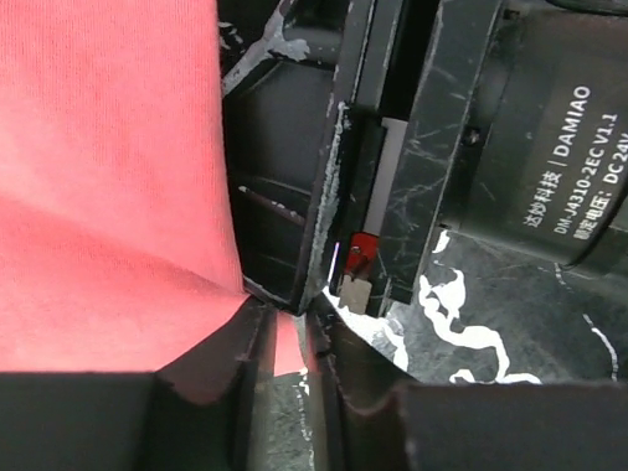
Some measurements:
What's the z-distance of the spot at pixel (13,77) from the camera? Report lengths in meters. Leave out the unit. 0.13
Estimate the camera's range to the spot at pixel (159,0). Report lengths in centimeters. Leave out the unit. 12
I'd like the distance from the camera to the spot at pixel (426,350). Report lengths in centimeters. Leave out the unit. 23
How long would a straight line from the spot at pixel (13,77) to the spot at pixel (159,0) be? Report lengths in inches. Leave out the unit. 2
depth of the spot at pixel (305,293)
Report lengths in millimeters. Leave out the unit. 119
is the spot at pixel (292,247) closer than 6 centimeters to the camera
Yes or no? No.
